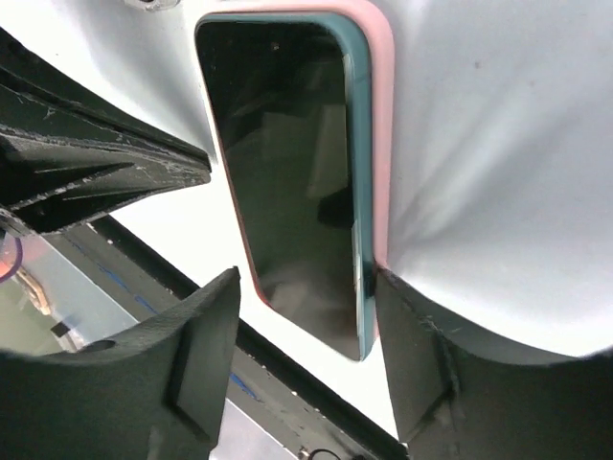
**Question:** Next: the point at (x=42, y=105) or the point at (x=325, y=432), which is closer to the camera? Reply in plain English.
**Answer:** It's the point at (x=42, y=105).

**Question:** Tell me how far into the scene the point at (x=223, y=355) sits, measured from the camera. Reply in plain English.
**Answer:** It's roughly 0.118 metres from the lens.

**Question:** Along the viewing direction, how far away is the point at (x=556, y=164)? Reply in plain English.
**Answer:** Depth: 0.101 metres.

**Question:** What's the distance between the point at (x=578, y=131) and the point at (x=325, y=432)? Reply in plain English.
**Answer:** roughly 0.278 metres

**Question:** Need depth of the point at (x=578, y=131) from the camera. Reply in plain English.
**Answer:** I'd estimate 0.094 metres.

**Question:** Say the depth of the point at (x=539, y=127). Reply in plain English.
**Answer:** Close to 0.098 metres.

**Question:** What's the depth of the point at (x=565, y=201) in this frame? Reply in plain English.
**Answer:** 0.105 metres.

